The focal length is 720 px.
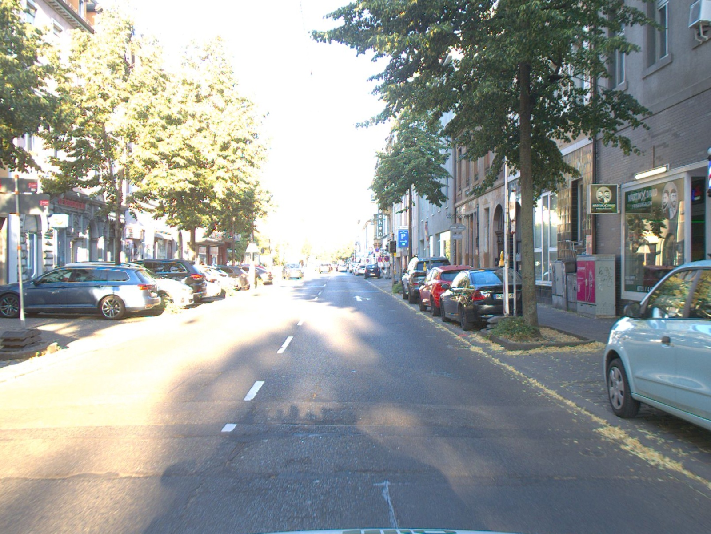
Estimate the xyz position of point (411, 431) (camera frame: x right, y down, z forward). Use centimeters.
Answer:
(53, 147, 672)

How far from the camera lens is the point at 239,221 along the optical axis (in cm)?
5035

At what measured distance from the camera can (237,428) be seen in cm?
669

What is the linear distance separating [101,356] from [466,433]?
8.46 metres

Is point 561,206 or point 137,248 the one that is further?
point 137,248

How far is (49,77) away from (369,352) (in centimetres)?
714

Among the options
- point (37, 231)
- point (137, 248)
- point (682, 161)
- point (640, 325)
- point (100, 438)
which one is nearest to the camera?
point (100, 438)

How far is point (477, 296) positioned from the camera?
16653 millimetres

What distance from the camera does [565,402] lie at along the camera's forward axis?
8319 mm

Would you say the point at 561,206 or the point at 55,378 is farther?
the point at 561,206

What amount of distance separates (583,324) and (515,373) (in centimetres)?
637

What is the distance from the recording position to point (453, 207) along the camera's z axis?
4276cm

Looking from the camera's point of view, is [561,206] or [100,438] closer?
[100,438]

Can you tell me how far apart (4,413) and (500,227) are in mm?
26460

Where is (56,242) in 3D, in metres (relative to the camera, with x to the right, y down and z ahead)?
(-12.81, -1.00, 30.82)

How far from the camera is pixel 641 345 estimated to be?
6.89 m

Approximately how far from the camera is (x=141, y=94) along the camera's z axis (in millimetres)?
22983

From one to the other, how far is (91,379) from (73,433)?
11.5 ft

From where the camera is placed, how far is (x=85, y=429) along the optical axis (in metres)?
6.83

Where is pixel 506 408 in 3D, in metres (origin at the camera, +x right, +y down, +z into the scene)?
(1.64, 1.47, 7.81)

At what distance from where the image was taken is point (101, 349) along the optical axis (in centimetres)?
1426

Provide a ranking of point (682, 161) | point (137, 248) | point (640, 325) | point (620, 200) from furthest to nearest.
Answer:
point (137, 248)
point (620, 200)
point (682, 161)
point (640, 325)

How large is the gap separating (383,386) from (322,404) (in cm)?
145
